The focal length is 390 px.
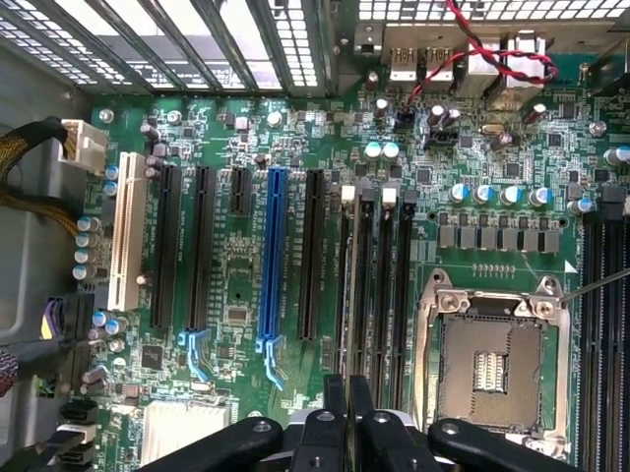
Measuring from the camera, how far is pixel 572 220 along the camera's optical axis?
199 millimetres

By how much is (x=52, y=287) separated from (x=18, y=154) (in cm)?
8.3

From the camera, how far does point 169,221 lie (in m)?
0.21

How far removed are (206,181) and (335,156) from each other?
72 mm

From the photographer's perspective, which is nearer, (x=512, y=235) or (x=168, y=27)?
(x=168, y=27)

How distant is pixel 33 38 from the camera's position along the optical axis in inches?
6.65

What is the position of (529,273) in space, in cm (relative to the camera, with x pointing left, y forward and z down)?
(-11.2, 20.0, 1.7)

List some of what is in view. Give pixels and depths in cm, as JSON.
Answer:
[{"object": "ram", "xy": [346, 296], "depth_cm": 20.7}, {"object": "CPU socket", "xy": [489, 365], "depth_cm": 19.9}]

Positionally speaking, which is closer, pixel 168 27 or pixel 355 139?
pixel 168 27

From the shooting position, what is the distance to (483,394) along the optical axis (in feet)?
0.65

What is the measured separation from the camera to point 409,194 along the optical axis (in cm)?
19.0

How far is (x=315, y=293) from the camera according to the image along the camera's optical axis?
20.7cm

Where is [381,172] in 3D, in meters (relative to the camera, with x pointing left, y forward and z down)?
(-0.036, 0.210, -0.037)

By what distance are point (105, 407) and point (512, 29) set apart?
11.26 inches

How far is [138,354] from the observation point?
0.716 ft

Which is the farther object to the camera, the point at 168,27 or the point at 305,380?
the point at 305,380

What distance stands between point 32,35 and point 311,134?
13.4cm

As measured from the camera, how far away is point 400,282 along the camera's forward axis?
20.4 centimetres
